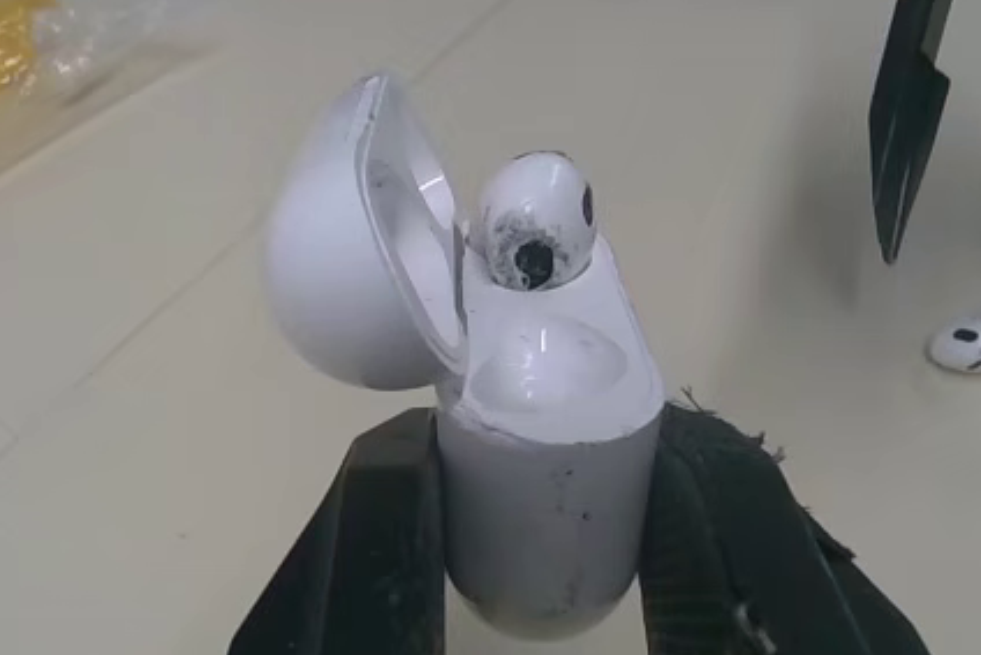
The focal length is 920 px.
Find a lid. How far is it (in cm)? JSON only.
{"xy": [362, 227], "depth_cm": 7.1}
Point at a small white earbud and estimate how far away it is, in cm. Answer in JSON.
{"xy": [968, 343], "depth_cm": 25.2}
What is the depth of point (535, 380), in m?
0.077
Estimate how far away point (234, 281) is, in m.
0.328
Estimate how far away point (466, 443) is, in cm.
7.6
